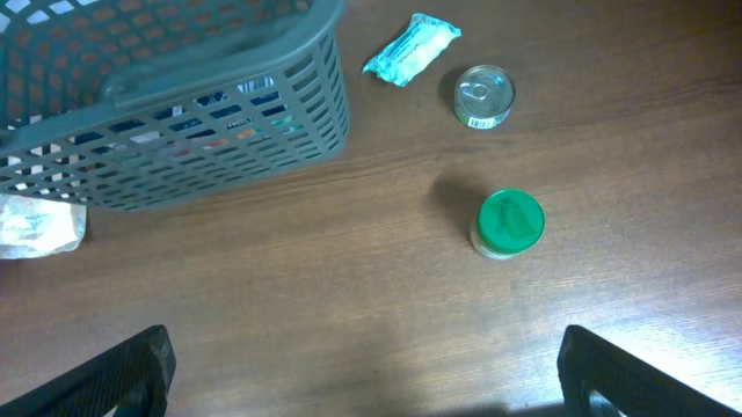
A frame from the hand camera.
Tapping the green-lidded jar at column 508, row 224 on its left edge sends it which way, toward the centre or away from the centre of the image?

Away from the centre

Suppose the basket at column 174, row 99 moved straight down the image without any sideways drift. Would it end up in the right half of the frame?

No

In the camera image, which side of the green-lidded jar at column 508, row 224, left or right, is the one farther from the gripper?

Right

